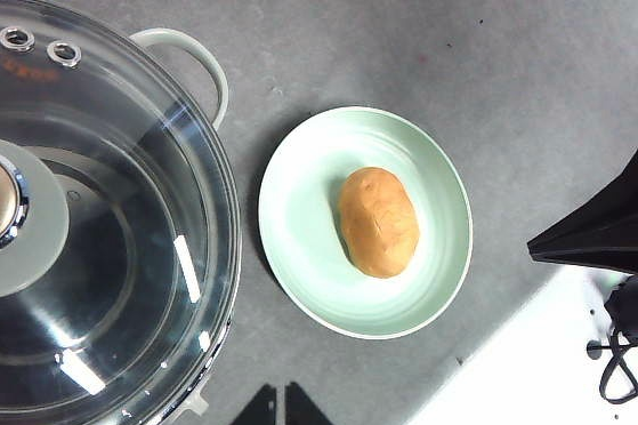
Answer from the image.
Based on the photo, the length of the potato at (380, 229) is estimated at 10 centimeters.
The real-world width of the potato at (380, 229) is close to 6 centimeters.
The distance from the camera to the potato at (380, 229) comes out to 42 centimeters.
